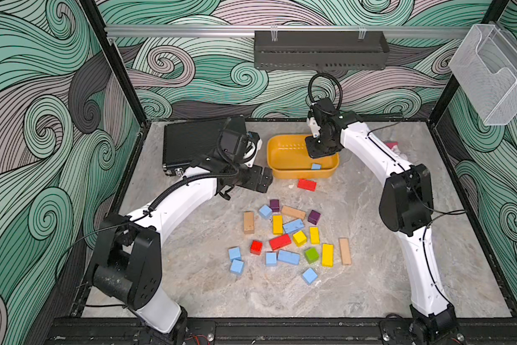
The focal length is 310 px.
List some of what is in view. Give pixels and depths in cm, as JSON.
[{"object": "blue cube", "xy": [237, 266], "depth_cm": 84.0}, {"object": "blue cube", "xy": [309, 276], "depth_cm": 82.4}, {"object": "black base rail", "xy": [484, 337], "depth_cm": 76.3}, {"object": "yellow cube", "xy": [300, 239], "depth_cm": 89.6}, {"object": "yellow block small upright", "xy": [314, 232], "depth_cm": 92.4}, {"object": "clear acrylic holder", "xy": [494, 74], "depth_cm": 79.9}]
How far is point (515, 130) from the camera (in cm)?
86.9
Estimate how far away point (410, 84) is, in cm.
116.9
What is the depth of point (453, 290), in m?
0.824
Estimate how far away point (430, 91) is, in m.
1.182
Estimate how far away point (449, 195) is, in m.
1.016
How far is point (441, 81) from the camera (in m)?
1.145
